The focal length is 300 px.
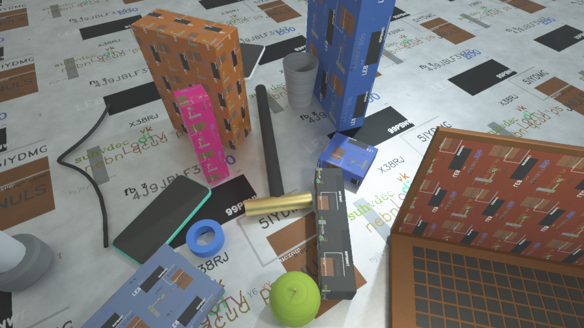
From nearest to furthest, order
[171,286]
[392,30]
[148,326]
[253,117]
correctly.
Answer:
[148,326], [171,286], [253,117], [392,30]

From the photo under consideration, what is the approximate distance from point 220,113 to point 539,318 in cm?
55.1

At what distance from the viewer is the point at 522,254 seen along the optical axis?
1.433 ft

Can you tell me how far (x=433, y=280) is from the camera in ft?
1.373

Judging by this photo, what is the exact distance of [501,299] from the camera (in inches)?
15.92

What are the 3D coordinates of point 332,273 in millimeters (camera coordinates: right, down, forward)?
(54, 147, 398)

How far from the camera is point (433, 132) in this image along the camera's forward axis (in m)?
0.621

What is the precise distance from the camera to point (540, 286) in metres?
0.415

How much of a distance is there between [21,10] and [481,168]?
134.2 cm

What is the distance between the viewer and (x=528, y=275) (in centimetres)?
42.4

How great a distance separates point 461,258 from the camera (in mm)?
439

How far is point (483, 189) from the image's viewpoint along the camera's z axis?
370 mm

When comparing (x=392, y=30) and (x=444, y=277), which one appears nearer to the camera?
(x=444, y=277)

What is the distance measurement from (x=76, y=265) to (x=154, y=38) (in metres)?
0.360

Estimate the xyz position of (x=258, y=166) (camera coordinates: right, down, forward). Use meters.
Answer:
(-0.063, 0.004, 0.561)

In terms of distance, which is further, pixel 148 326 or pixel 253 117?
pixel 253 117

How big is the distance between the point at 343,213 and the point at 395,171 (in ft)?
0.543
